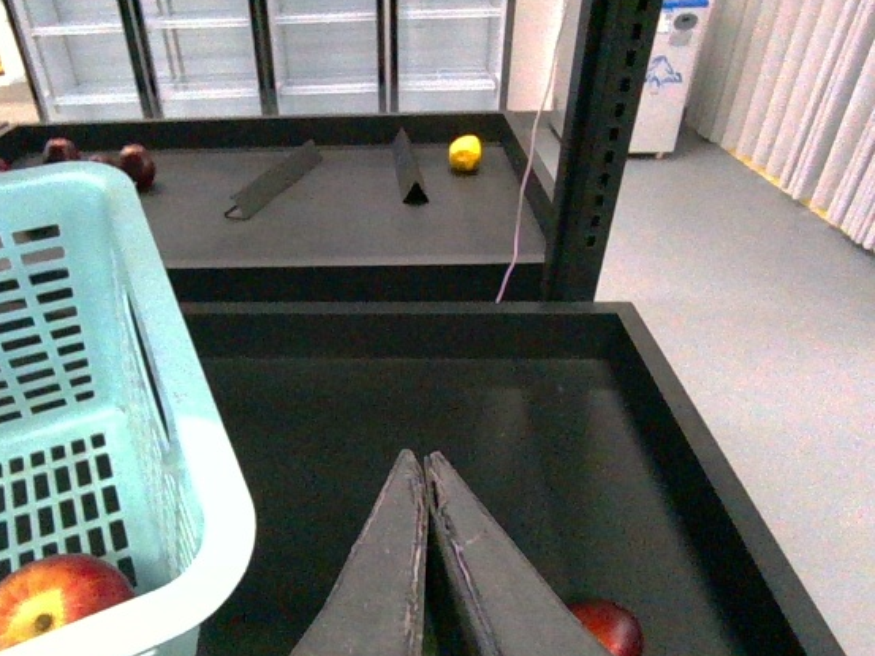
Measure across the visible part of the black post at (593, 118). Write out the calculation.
Actual size ≈ 6.8 cm
Opposite edges: (567, 112), (631, 128)
Size in pixels = √((631 − 567)² + (128 − 112)²) = 66 px
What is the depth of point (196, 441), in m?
0.235
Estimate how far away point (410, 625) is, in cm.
6.5
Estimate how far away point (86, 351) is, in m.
0.431
